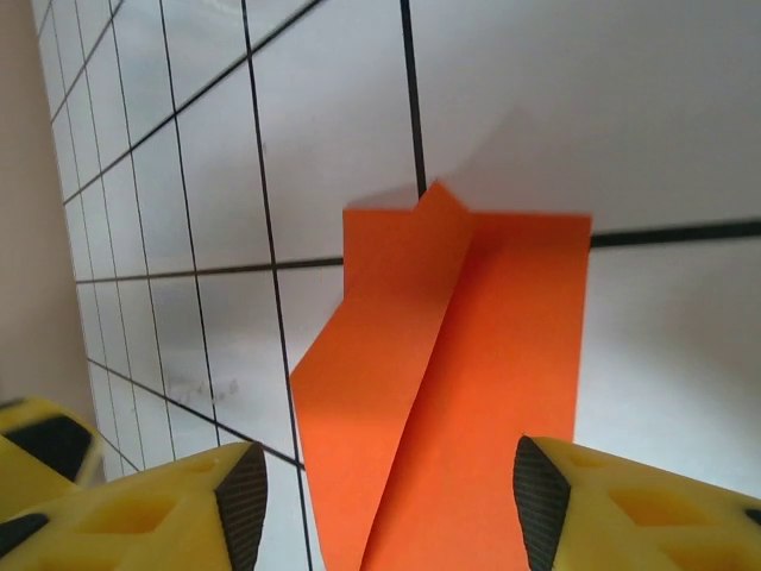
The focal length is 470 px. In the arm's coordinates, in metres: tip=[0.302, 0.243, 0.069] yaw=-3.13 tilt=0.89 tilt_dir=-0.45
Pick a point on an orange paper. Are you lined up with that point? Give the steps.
Orange paper: at (445, 357)
Spot straight below the gripper: (540, 395)
Error right in the image ≈ -0.033 m
Error up in the image ≈ 0.005 m
Image right, in the arm's axes = (cos(yaw), sin(yaw)) = (cos(-3.13), sin(-3.13)) = (-1.000, -0.012)
Image up, in the arm's axes = (-sin(yaw), cos(yaw)) = (0.012, -1.000)
Move = error right × image right + error up × image up = -0.033 × (-1.000, -0.012) + 0.005 × (0.012, -1.000) = (0.033, -0.005) m
Target = tip + move = (0.302, 0.243) + (0.033, -0.005) = (0.335, 0.238) m
Distance to move = √(0.033² + (-0.005)²) = 0.033 m
Lined up (within 0.02 m)? 0.033 ≥ 0.02, so no
